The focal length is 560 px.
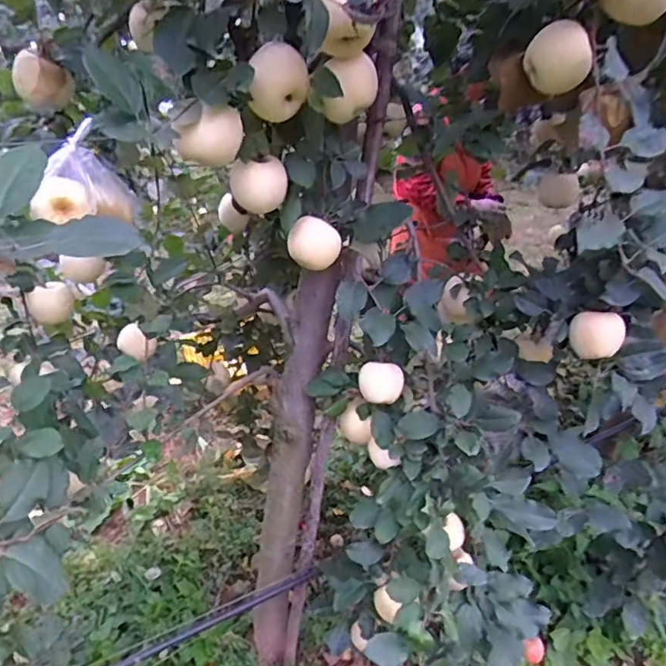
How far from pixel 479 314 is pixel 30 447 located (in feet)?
2.36

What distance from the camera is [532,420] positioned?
1008 mm

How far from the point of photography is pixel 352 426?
3.492 ft

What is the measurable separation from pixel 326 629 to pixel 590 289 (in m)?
1.09

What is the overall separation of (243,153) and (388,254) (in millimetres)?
266

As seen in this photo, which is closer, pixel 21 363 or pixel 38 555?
pixel 38 555

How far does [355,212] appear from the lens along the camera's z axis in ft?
2.73

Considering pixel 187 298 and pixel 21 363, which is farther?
pixel 187 298

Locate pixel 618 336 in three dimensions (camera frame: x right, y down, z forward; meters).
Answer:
(0.463, 0.006, 0.912)

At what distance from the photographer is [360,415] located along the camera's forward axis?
1.05 m

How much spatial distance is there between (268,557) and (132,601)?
514 millimetres

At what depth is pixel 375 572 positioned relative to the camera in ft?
3.57

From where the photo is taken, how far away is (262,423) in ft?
5.36

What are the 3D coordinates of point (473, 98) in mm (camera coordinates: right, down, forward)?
(330, -551, 1317)

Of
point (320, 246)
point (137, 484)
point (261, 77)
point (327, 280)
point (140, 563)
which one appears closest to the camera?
point (261, 77)

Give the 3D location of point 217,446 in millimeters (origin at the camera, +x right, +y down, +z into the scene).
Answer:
(-406, 400, 1943)

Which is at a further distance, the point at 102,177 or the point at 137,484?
the point at 137,484

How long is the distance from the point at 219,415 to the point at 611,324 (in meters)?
1.08

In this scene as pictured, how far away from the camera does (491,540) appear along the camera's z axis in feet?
3.17

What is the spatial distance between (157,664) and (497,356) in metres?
1.15

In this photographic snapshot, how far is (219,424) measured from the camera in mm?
1629

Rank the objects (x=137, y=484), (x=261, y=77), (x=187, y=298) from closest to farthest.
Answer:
(x=261, y=77), (x=187, y=298), (x=137, y=484)

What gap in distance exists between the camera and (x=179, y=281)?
1.38 metres
